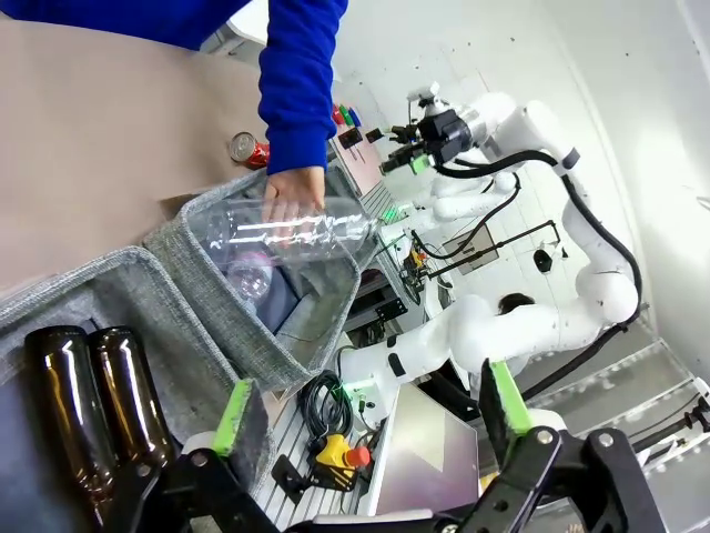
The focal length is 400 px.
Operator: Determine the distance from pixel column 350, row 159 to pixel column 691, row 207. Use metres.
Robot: 2.57 metres or so.
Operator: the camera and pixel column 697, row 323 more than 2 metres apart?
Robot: yes
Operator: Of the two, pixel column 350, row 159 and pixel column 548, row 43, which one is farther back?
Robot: Probably pixel column 548, row 43.
